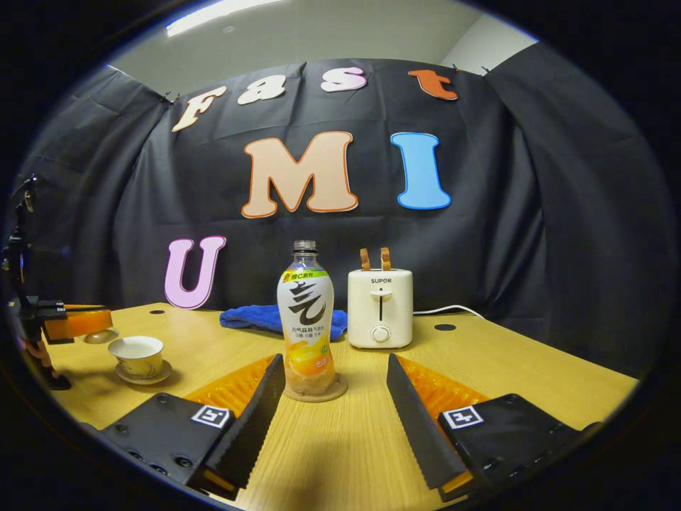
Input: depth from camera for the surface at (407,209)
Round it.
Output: I'd estimate 29 in.
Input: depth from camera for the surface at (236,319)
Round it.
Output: I'd estimate 21 in.
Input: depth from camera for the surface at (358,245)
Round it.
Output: I'd estimate 30 in.
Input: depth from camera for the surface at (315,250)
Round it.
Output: I'd estimate 10 in.
